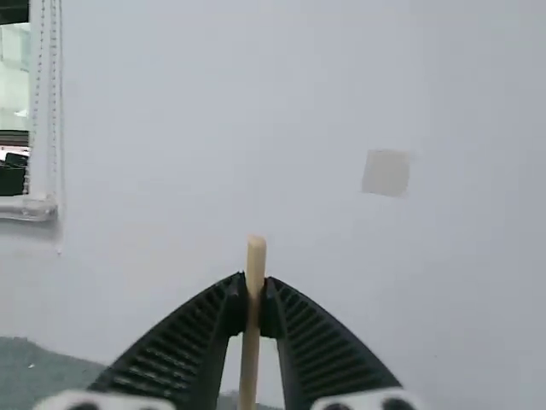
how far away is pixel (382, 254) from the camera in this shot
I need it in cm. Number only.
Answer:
51.6
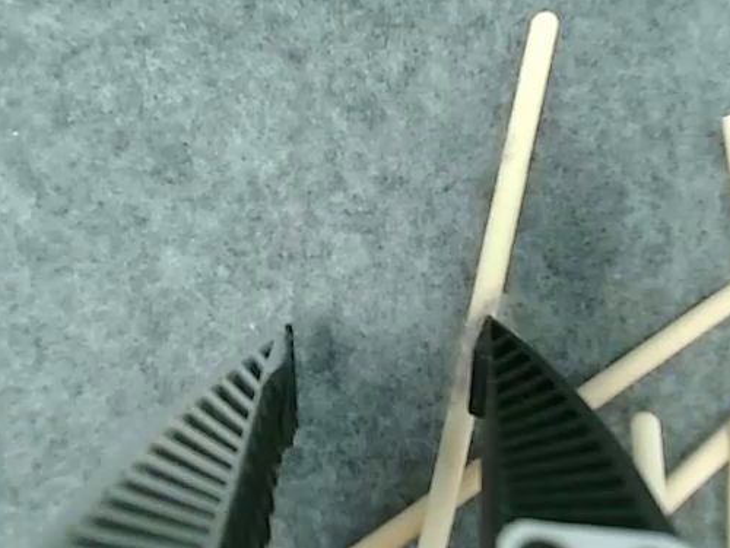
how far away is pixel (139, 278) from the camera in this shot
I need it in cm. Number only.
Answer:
13.4
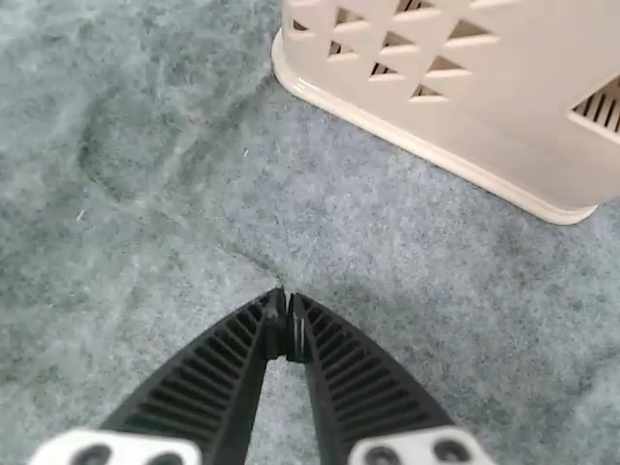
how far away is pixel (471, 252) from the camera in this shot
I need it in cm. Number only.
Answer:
16.5
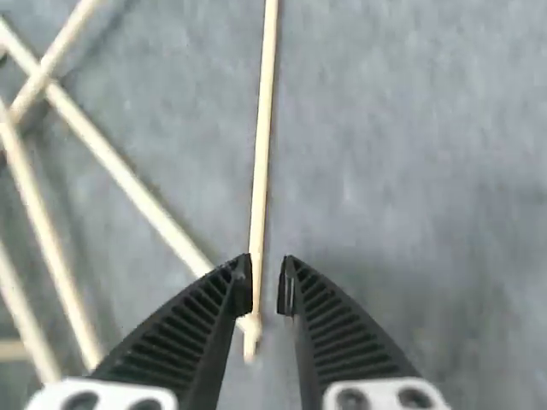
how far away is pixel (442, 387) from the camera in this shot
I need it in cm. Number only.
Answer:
16.0
